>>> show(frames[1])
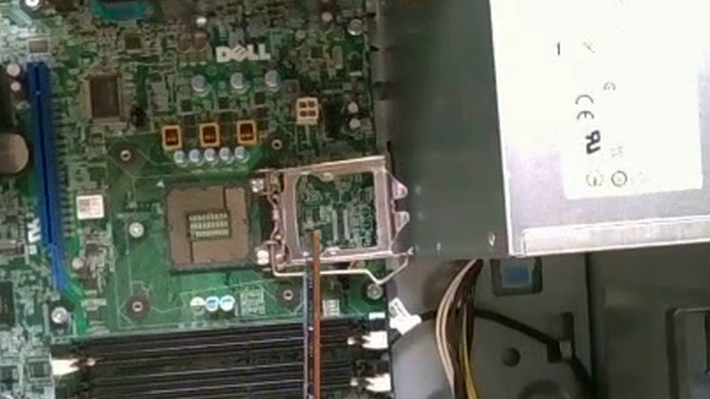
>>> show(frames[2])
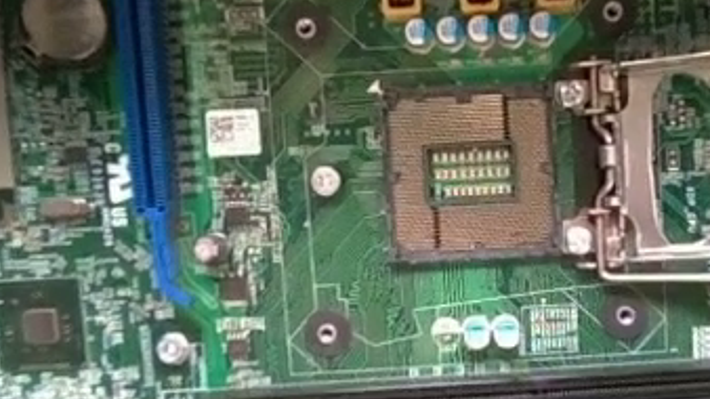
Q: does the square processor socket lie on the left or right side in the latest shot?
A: right
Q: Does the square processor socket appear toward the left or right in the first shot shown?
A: left
